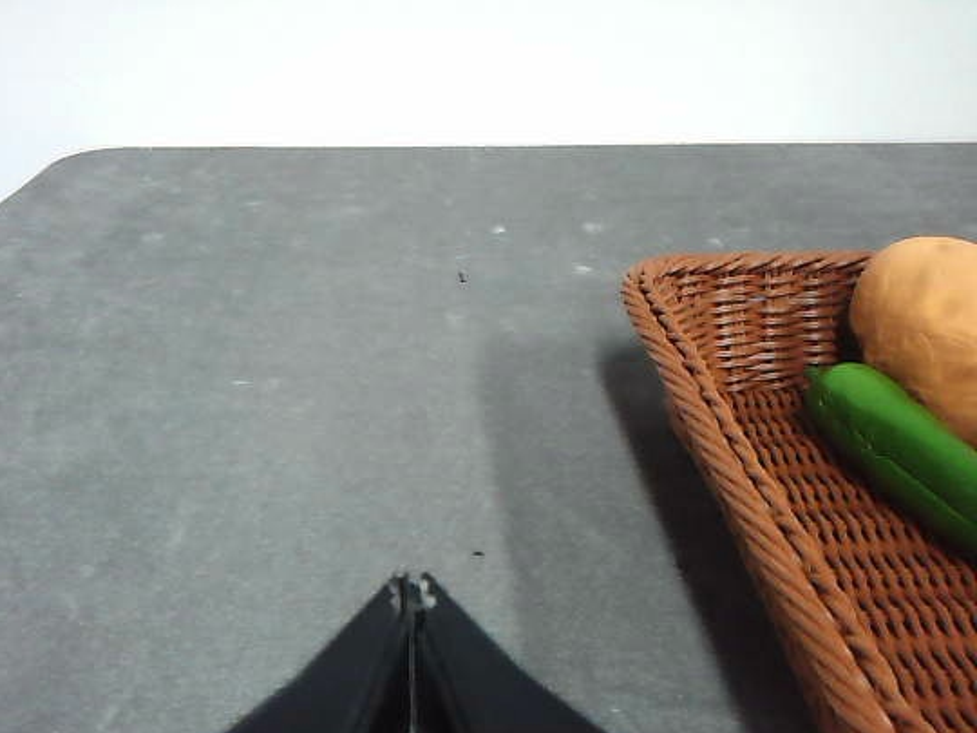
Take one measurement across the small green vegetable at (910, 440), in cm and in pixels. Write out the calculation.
Physical span ≈ 3.1 cm
Edges: (874, 482), (932, 415)
Span in the image = √((932 - 874)² + (482 - 415)²) = 89 px
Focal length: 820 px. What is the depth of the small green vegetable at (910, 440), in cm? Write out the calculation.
Depth = focal length × physical span / span in the image = 820 × 3.1 / 89 = 28.6 cm
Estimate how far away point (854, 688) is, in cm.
18.3
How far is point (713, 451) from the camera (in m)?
0.251
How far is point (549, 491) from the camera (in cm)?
33.2
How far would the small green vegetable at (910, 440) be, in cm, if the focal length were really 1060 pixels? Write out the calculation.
Depth = focal length × physical span / span in the image = 1060 × 3.1 / 89 = 36.9 cm
